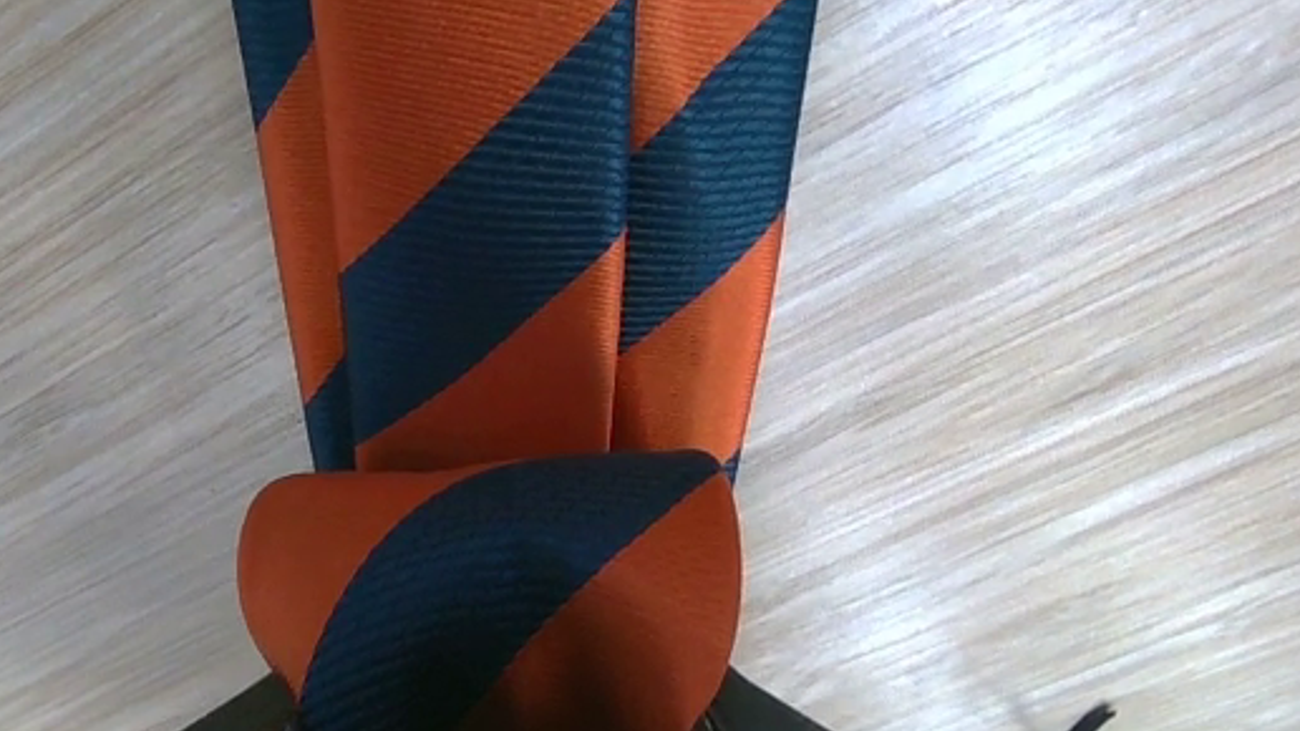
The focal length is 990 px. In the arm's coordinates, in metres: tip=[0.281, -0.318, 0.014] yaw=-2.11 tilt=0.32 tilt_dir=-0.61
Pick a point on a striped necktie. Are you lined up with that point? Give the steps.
Striped necktie: at (525, 66)
Spot straight below the gripper: (508, 590)
Error right in the image ≈ 0.001 m
Error up in the image ≈ 0.078 m
Image right, in the arm's axes = (cos(yaw), sin(yaw)) = (cos(-2.11), sin(-2.11)) = (-0.513, -0.858)
Image up, in the arm's axes = (-sin(yaw), cos(yaw)) = (0.858, -0.513)
Move = error right * image right + error up * image up = 0.001 * (-0.513, -0.858) + 0.078 * (0.858, -0.513) = (0.066, -0.041) m
Goal = tip + move = (0.281, -0.318) + (0.066, -0.041) = (0.347, -0.359) m
Distance to move = sqrt(0.066^2 + (-0.041)^2) = 0.078 m
Lined up (within 0.02 m)? 0.078 >= 0.02, so no
